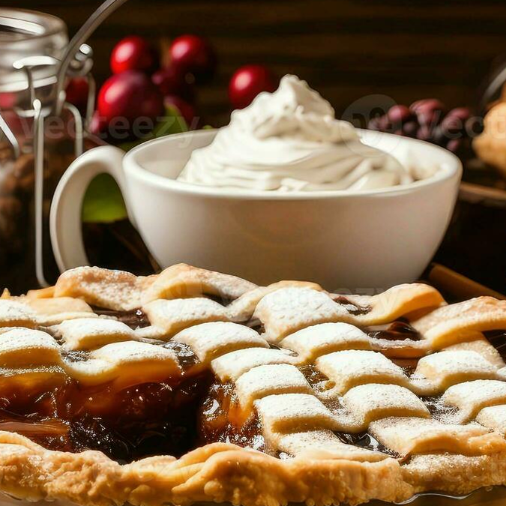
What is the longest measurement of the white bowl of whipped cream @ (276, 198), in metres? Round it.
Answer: 0.15 m end to end.
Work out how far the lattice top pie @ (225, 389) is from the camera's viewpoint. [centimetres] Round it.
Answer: Around 63 cm.
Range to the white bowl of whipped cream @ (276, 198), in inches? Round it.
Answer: The white bowl of whipped cream @ (276, 198) sits about 29 in away.
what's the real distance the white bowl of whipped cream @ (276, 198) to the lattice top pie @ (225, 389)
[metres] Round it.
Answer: Straight line: 0.12 m.
